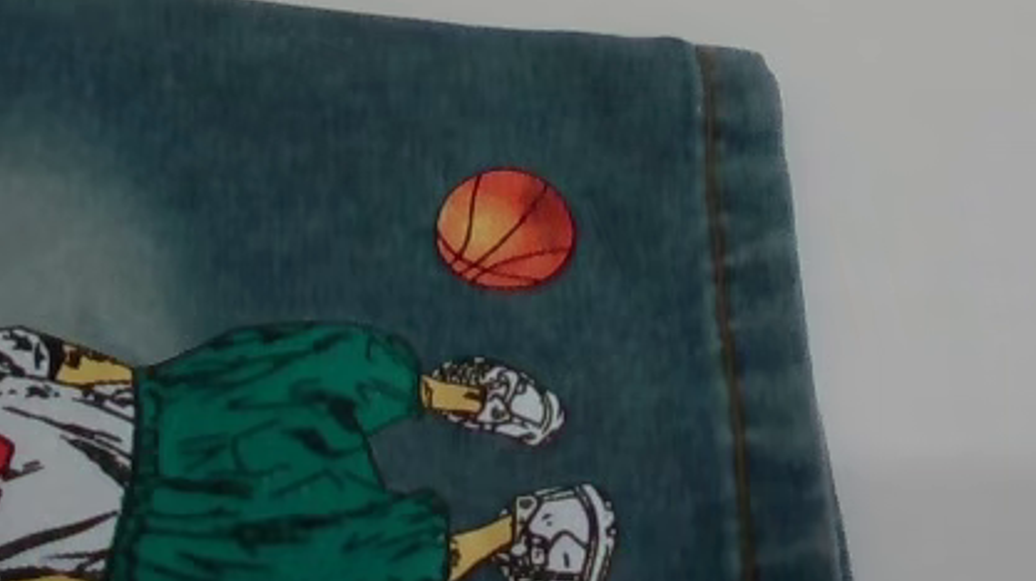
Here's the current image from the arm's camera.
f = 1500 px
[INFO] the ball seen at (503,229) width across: 1.0 inches
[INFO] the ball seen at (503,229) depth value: 11.5 inches
